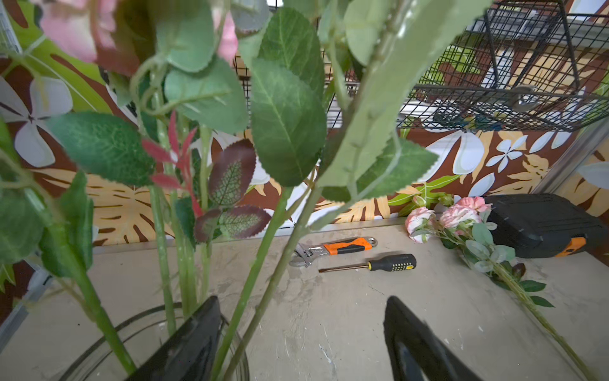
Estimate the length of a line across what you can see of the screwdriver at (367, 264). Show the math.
Physical size: about 19.0 cm
Endpoints: (318, 270), (416, 260)
Apparent size = sqrt((416 - 318)^2 + (270 - 260)^2) = 99 px
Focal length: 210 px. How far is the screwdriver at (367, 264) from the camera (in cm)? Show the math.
Distance from the camera = focal length * physical size / apparent size = 210 * 19.0 / 99 = 40.3 cm
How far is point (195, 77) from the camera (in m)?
0.08
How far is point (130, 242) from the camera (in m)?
0.44
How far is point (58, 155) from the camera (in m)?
0.33
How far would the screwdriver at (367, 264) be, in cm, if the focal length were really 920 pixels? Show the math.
Distance from the camera = focal length * physical size / apparent size = 920 * 19.0 / 99 = 176.6 cm
